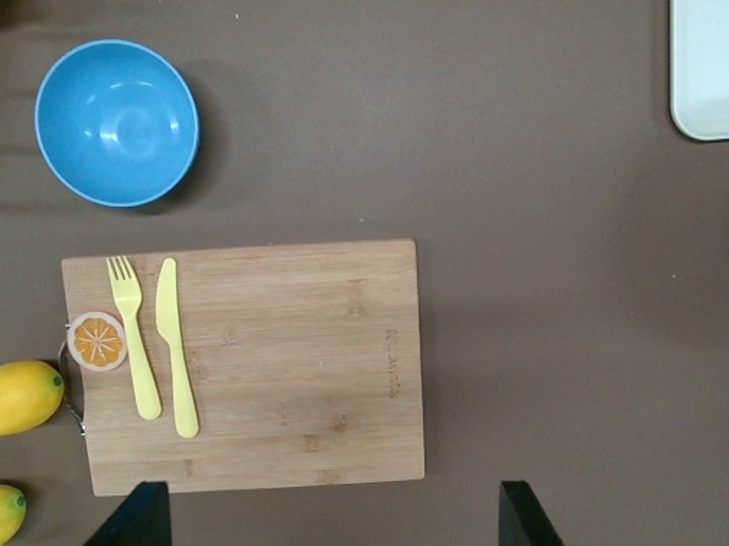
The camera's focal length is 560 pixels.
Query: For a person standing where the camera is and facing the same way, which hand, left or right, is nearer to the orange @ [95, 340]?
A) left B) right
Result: A) left
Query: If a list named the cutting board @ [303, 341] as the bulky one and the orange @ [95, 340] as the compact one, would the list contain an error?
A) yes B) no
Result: B) no
